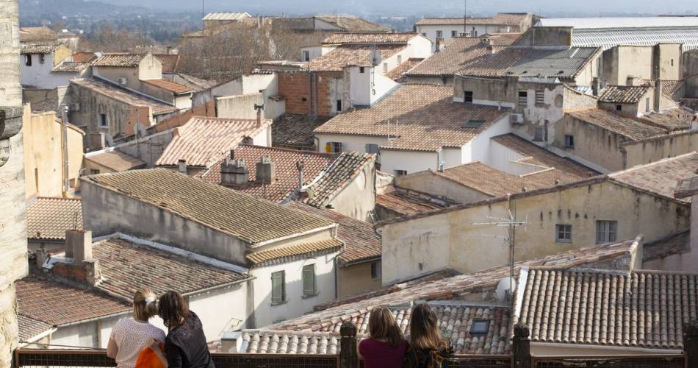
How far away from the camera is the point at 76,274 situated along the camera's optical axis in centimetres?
2094

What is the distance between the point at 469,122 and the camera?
132 ft

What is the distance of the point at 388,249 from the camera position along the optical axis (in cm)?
2322

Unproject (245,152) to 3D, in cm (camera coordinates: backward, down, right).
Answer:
(-3288, -80, -266)

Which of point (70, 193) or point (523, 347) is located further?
point (70, 193)

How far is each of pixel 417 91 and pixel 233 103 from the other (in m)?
6.46

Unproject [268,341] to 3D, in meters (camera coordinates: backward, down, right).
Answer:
(-16.23, 2.00, -1.02)

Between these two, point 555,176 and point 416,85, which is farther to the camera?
point 416,85

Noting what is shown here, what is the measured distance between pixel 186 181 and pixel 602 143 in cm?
1665

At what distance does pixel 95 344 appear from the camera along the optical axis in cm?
1952

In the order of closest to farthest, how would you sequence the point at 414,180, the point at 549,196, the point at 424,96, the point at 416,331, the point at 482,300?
the point at 416,331 → the point at 482,300 → the point at 549,196 → the point at 414,180 → the point at 424,96

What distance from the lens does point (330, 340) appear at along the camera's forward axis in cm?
1623

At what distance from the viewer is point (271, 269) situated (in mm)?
22859

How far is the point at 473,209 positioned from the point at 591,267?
4321 mm

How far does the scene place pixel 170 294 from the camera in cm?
891

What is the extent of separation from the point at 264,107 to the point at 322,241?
22.3m

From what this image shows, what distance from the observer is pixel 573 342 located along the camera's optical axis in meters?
16.0

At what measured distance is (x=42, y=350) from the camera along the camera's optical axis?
1001 cm

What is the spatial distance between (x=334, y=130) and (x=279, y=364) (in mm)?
32081

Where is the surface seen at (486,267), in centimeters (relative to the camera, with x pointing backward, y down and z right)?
(-2231, 146, 241)

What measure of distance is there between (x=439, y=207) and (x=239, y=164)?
16.0 feet

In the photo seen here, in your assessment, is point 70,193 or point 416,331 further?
point 70,193

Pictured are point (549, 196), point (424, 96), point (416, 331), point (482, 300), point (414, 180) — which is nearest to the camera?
point (416, 331)
